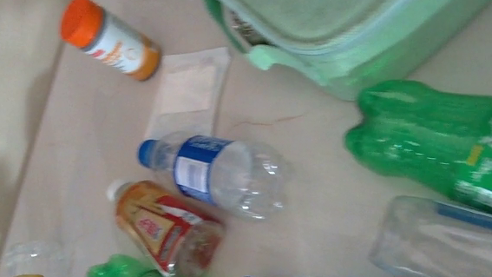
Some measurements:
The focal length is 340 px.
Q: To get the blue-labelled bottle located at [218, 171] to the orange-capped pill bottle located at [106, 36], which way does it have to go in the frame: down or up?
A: up
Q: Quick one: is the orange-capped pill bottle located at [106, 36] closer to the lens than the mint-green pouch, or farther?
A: farther
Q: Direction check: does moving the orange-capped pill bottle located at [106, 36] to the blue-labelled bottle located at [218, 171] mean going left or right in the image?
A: right
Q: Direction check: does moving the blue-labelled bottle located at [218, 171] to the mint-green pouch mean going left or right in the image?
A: right
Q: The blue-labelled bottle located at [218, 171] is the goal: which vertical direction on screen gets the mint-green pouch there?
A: down
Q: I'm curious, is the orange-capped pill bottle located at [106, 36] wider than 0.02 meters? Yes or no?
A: yes
